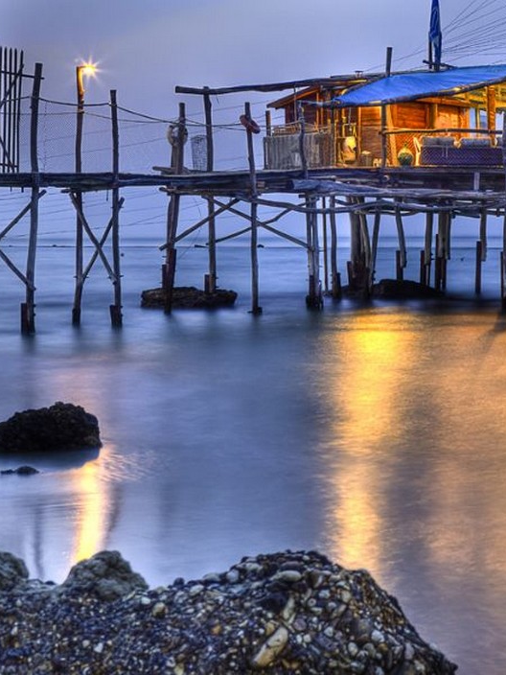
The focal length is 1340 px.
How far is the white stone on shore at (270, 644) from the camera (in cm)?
572.3
